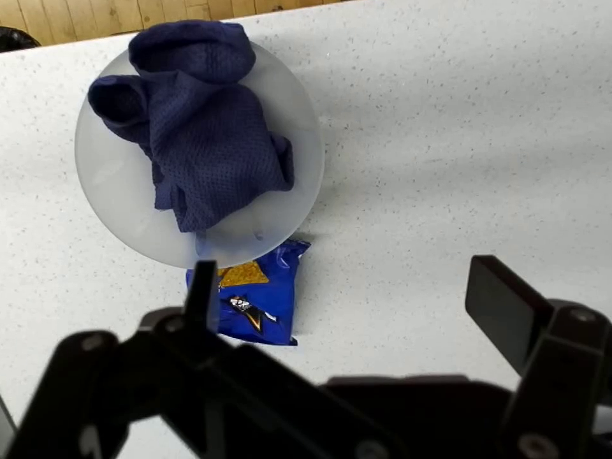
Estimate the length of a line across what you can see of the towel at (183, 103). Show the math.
Physical span ≈ 16.7 cm
Edges: (148, 29), (235, 210)
Span in pixels = √((235 - 148)² + (210 - 29)²) = 201 px
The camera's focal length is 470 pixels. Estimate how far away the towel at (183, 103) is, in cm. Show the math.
Distance = focal length × physical span / span in pixels = 470 × 16.7 / 201 = 39.0 cm
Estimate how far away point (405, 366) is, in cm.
59.4
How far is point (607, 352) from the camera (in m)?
0.110
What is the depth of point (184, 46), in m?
0.347
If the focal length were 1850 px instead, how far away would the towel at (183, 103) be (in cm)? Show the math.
Distance = focal length × physical span / span in pixels = 1850 × 16.7 / 201 = 153.7 cm
